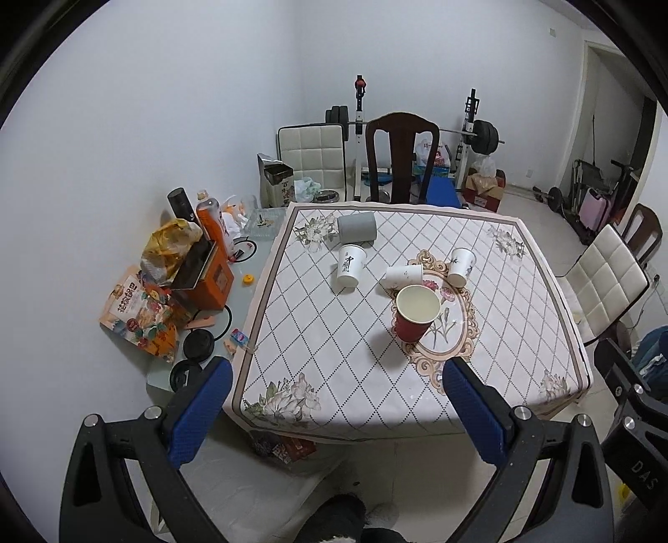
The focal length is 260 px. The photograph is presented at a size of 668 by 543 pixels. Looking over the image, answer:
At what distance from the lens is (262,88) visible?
1058mm

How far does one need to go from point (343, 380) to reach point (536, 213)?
2.897 meters

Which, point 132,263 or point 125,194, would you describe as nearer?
point 125,194

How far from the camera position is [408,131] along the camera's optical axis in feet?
3.915

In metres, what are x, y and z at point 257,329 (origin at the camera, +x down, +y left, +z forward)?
(0.111, 0.184, 0.582)

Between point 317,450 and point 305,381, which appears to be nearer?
point 305,381

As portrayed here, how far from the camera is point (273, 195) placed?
4.128ft

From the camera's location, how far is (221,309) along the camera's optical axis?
626 millimetres

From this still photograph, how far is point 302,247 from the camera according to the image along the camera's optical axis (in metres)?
0.756

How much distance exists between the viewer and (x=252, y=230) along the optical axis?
81.5 centimetres

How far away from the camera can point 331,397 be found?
472 millimetres

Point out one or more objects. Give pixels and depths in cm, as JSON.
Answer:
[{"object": "red paper cup", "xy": [414, 318], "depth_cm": 46.2}, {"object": "cluttered side table", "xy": [261, 266], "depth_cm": 72.1}, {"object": "white paper cup", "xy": [404, 277], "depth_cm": 58.7}, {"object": "dark wooden chair", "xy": [402, 159], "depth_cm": 129.6}, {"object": "grey cup", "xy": [357, 229], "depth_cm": 70.5}]

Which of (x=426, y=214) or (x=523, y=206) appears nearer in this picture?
(x=426, y=214)

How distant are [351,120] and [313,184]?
105.2cm

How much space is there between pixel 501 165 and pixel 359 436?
9.705ft

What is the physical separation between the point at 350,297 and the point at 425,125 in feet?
3.762

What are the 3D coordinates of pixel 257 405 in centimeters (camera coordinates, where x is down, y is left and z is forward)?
(24.8, 15.8, 46.2)

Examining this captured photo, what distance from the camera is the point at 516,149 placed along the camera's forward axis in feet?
6.544
